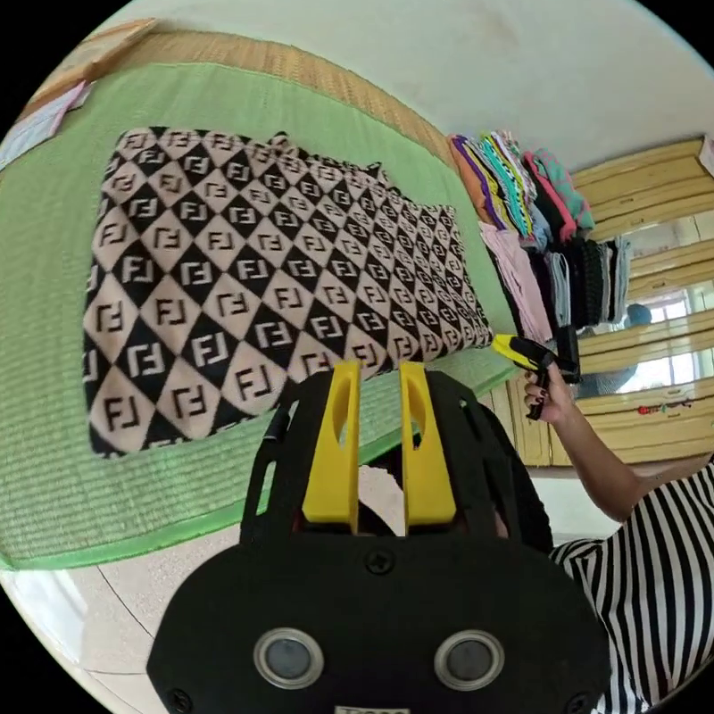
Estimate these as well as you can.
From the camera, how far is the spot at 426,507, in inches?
approx. 2.4in
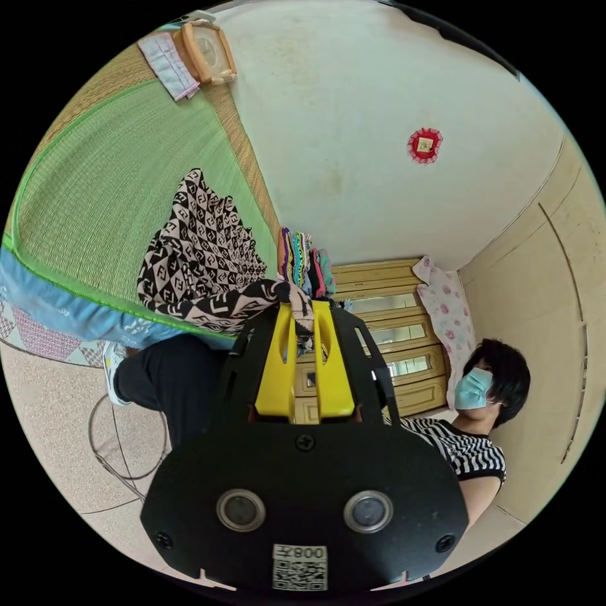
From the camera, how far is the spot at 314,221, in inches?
approx. 49.4in
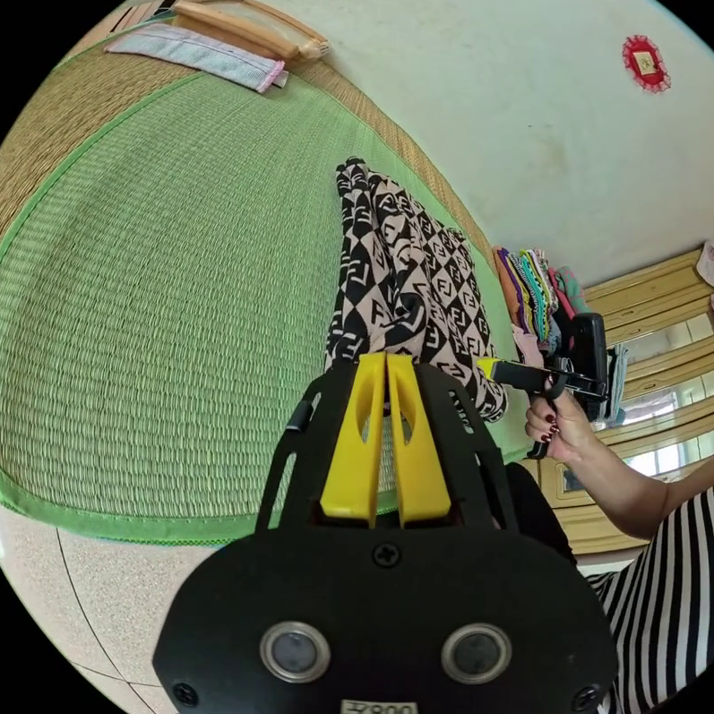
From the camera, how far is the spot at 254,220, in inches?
approx. 7.2in
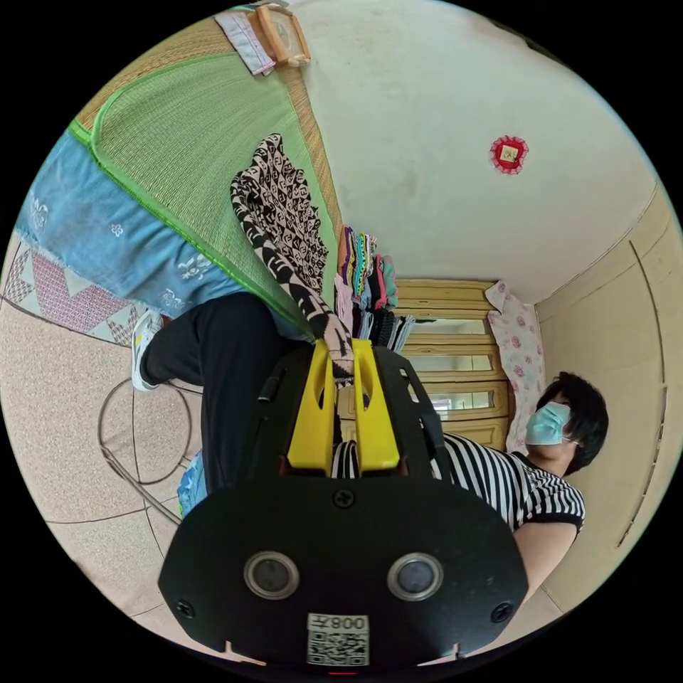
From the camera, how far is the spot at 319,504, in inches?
approx. 1.8in
